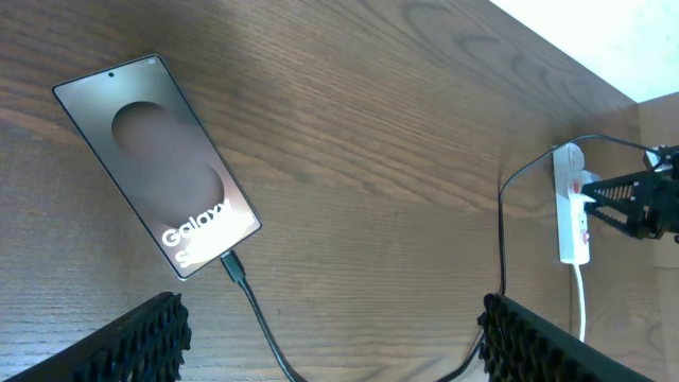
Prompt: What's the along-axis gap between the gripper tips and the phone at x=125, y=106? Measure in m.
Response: That'd be 0.184 meters.

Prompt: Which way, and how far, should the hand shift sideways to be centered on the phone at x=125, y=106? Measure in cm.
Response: Maybe 16.0 centimeters to the left.

